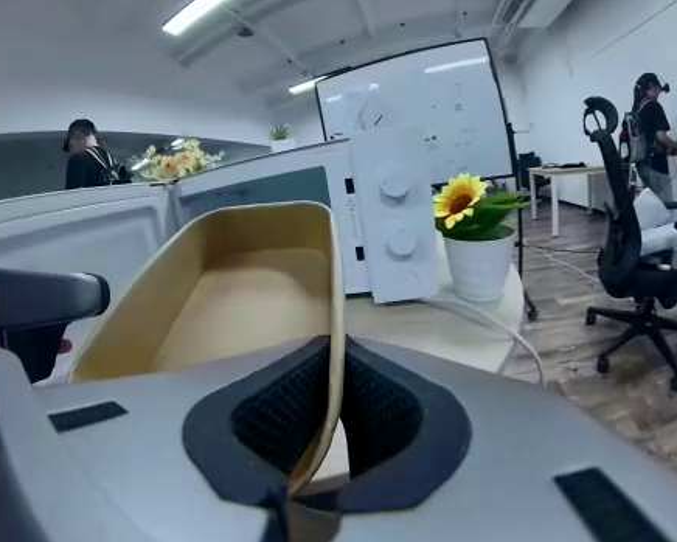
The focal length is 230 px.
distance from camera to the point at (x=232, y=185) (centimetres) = 34
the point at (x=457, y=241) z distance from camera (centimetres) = 29
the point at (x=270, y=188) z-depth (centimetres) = 35
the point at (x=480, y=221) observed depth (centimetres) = 27
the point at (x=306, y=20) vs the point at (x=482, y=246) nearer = point at (x=482, y=246)
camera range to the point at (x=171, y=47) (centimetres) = 189
